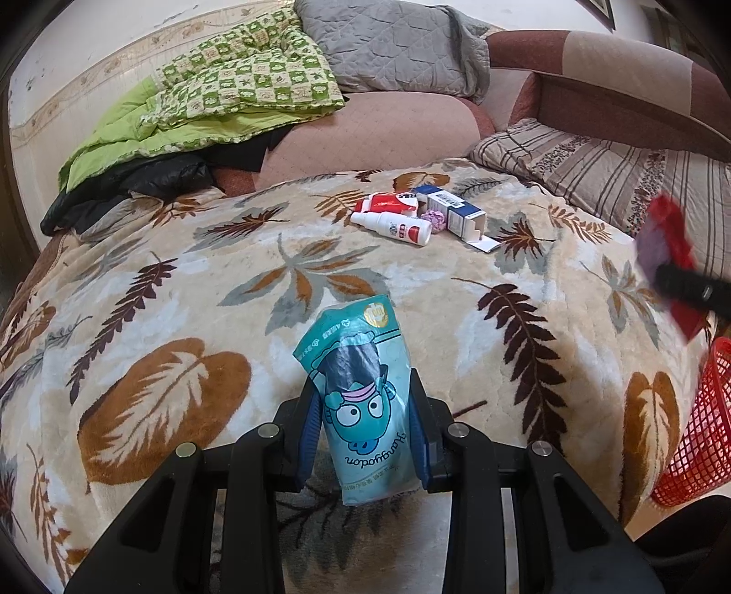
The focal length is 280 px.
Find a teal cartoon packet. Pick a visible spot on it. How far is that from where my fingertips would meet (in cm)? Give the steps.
Where the fingertips would meet: at (363, 377), depth ~ 13.1 cm
Teal cartoon packet: at (354, 353), depth ~ 9.8 cm
Ahead = object depth - fingertip depth = 9.8 - 13.1 = -3.3 cm
Right of the fingertips ~ -0.3 cm
Down from the fingertips ~ -1.7 cm
Distance = sqrt(ahead**2 + right**2 + down**2) = sqrt((-3.3)**2 + (-0.3)**2 + (-1.7)**2) = 3.7 cm
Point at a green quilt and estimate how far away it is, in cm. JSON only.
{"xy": [260, 77], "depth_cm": 42.1}
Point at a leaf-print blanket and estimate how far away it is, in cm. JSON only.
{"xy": [161, 328], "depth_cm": 20.1}
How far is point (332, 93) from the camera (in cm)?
47.3
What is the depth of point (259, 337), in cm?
19.7
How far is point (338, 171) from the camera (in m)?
0.586
